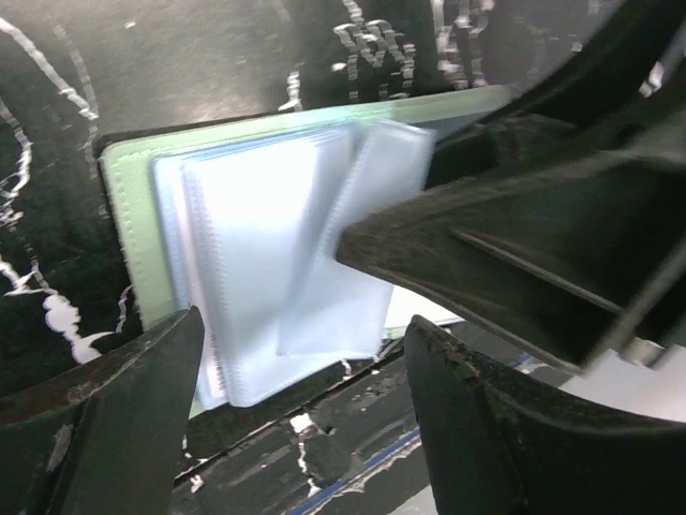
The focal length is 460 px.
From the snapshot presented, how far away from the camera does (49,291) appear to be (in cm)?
13.1

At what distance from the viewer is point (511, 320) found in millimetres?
141

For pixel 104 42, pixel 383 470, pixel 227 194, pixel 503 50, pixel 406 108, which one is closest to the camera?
pixel 104 42

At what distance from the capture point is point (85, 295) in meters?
0.137

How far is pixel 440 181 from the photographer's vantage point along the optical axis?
0.560ft

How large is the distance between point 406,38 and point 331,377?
0.474ft

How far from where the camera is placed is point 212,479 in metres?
0.201

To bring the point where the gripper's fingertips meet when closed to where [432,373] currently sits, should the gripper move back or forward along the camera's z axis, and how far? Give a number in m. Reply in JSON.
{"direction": "back", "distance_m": 0.035}

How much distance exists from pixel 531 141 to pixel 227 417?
0.156 meters

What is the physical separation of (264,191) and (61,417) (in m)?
0.095

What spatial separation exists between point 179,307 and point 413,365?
81mm

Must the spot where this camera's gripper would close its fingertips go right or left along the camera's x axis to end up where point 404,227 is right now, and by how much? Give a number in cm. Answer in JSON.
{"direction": "right", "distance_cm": 3.1}

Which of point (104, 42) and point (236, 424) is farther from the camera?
point (236, 424)

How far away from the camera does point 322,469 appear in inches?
9.52

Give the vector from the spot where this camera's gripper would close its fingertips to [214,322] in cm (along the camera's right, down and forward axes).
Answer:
(-3.0, 0.3, 0.8)

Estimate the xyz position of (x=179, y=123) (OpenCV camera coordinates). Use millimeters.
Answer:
(-49, -40, 135)

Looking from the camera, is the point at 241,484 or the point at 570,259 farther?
the point at 241,484

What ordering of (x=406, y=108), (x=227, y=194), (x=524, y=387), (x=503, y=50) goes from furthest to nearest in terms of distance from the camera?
(x=503, y=50), (x=406, y=108), (x=227, y=194), (x=524, y=387)

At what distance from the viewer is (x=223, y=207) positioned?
0.459 feet

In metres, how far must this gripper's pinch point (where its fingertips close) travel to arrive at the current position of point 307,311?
0.021

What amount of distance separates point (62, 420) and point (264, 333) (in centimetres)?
10.4

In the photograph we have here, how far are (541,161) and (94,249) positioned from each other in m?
0.127

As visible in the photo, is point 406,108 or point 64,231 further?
point 406,108

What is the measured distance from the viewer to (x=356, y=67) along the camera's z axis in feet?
0.532

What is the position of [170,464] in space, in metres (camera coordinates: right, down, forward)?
(-0.043, 0.051, 0.111)

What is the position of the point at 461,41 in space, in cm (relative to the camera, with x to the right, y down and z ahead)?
(4.6, -8.4, 18.5)

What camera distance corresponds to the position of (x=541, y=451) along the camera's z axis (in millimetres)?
62
